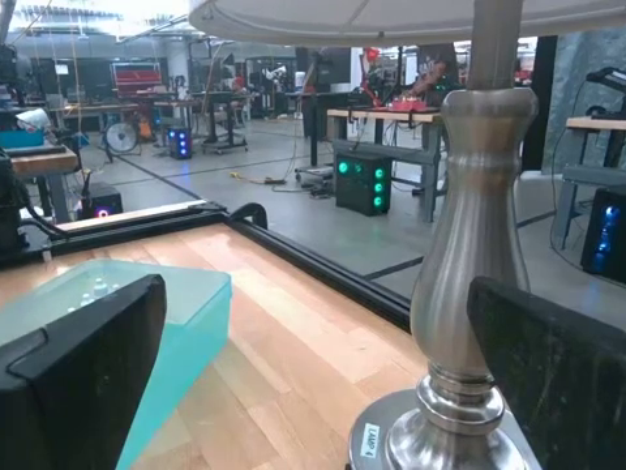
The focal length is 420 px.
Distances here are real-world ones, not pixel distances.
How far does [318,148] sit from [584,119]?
2966 mm

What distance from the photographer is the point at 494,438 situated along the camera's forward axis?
250mm

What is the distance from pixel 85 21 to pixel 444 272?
17.530 ft

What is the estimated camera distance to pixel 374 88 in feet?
13.587

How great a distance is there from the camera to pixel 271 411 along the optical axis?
346 mm

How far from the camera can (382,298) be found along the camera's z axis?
1.668 feet

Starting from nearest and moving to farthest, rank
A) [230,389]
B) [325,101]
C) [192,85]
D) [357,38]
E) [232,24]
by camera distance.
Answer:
[232,24] < [357,38] < [230,389] < [325,101] < [192,85]

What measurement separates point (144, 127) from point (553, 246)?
4.577 metres

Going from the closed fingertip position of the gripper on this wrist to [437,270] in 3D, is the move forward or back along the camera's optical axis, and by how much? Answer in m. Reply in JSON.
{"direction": "forward", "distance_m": 0.112}

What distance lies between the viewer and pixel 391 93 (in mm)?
4049

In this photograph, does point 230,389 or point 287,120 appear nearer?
point 230,389

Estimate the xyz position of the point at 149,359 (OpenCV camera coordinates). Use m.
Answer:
(-0.038, 0.029, 0.094)

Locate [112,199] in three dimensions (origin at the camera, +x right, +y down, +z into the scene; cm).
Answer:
(-146.1, -26.2, 296.2)

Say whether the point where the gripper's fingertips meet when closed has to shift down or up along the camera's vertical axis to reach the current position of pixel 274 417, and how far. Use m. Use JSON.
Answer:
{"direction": "down", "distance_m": 0.129}

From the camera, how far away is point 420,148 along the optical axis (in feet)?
12.332

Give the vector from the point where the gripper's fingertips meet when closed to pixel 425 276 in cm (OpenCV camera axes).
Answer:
(5.7, 0.3, 11.7)

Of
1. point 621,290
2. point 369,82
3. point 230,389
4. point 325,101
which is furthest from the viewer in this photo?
point 325,101

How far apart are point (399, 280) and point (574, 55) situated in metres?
2.716

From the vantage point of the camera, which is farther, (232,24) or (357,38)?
(357,38)

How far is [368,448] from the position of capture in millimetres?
271

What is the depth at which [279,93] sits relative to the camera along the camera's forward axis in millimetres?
5417

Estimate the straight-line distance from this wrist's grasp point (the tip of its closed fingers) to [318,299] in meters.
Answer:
0.427

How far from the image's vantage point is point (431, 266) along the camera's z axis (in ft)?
0.737

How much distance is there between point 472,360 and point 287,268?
1.389 feet

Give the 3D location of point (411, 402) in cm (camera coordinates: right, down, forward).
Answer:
(7.0, 12.0, 30.9)

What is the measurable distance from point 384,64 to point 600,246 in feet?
7.983

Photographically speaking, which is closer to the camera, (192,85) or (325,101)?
(325,101)
